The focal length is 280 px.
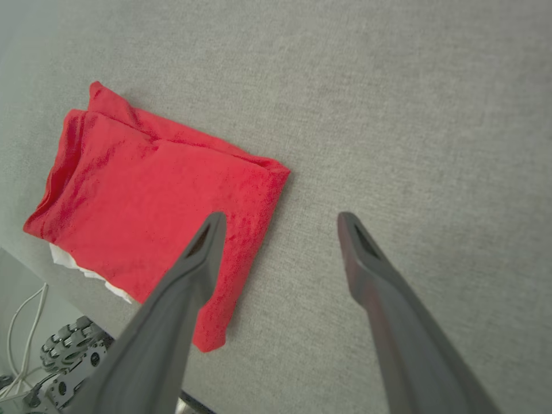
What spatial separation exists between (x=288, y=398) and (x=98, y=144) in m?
0.25

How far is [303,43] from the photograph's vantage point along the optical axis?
0.23 m

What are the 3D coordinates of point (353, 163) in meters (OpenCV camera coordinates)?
(0.053, -0.030, 0.193)

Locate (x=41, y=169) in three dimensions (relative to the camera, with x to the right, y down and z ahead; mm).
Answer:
(-287, -45, 336)

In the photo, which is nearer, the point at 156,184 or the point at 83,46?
the point at 156,184

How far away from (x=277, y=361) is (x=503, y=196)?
17.7cm

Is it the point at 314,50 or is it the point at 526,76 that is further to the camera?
the point at 314,50

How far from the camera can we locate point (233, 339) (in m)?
0.21

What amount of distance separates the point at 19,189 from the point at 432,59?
472 mm

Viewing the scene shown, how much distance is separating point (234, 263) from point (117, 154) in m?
0.14

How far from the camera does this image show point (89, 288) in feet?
0.92

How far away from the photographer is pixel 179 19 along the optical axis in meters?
0.30

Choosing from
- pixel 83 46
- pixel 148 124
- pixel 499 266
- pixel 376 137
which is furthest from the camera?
pixel 83 46

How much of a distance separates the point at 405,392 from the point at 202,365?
0.20 m

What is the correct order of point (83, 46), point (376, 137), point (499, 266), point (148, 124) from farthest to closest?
point (83, 46) > point (148, 124) > point (376, 137) > point (499, 266)

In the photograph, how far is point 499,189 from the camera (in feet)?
0.53

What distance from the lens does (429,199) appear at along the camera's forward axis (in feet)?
0.56

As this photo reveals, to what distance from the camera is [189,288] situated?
3.00 inches

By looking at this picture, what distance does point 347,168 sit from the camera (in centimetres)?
19.4

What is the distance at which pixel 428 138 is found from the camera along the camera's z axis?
179 mm

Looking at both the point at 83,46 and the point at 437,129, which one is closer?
the point at 437,129

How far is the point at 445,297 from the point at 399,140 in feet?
0.33

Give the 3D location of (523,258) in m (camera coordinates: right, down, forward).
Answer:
(0.136, 0.028, 0.151)
